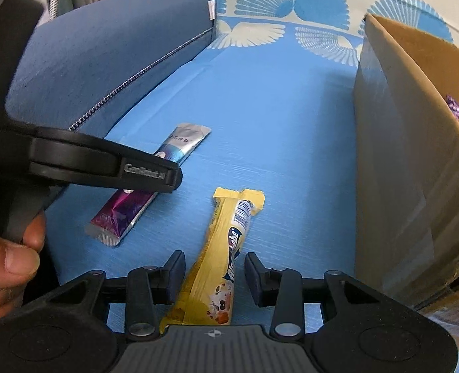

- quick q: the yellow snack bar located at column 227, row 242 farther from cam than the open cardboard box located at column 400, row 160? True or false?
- true
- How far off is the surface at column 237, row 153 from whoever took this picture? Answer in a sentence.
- The z-distance from the camera to the surface at column 237, row 153 is 9.5 inches.
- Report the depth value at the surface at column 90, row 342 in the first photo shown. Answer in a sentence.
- The depth of the surface at column 90, row 342 in the first photo shown is 1.7 inches.
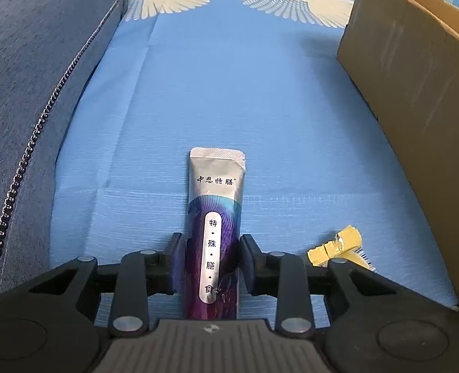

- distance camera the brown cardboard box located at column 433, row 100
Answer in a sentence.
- From where the picture was taken, the brown cardboard box located at column 433, row 100 is about 7.0 inches away.
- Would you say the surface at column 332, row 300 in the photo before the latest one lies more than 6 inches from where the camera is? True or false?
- false
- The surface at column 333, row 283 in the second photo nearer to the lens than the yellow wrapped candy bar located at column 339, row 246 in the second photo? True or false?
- true
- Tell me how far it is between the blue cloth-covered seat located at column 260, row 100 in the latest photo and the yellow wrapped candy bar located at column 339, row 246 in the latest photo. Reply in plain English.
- Straight-line distance, the blue cloth-covered seat located at column 260, row 100 in the latest photo to the yellow wrapped candy bar located at column 339, row 246 in the latest photo: 6.2 inches.
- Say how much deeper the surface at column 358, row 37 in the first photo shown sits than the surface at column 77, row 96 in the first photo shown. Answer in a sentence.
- The surface at column 358, row 37 in the first photo shown sits deeper in the scene than the surface at column 77, row 96 in the first photo shown, by 7.8 inches.
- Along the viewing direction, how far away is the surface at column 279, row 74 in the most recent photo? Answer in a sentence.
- The distance between the lens and the surface at column 279, row 74 in the most recent photo is 11.6 inches.
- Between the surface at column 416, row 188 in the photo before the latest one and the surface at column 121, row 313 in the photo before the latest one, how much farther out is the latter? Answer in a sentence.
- The offset in depth of the surface at column 121, row 313 in the photo before the latest one relative to the surface at column 416, row 188 in the photo before the latest one is 2.0 inches.
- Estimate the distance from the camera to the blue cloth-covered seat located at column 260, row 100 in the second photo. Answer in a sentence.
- The range from the camera to the blue cloth-covered seat located at column 260, row 100 in the second photo is 10.3 inches.
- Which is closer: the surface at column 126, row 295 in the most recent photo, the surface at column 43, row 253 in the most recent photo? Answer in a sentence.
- Between the surface at column 126, row 295 in the most recent photo and the surface at column 43, row 253 in the most recent photo, the one more in the foreground is the surface at column 126, row 295 in the most recent photo.
